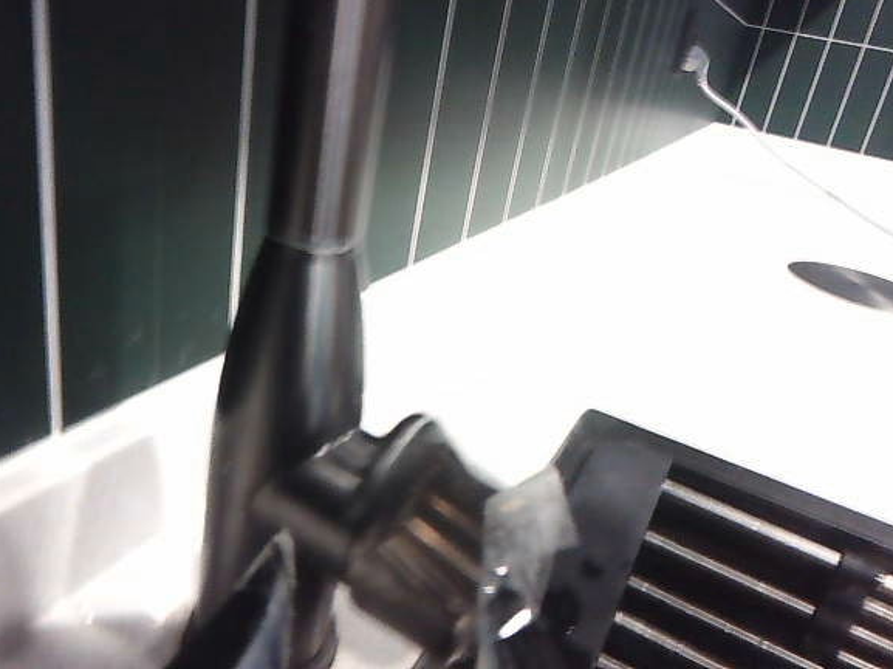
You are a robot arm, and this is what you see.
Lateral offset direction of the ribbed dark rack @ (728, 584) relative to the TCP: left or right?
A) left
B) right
B)

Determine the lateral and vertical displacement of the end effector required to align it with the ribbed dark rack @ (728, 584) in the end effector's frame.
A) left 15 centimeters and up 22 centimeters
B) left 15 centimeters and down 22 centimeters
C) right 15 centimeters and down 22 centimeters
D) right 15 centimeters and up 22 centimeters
C)

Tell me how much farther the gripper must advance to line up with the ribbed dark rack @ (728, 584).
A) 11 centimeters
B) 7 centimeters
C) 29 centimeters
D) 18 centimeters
D)

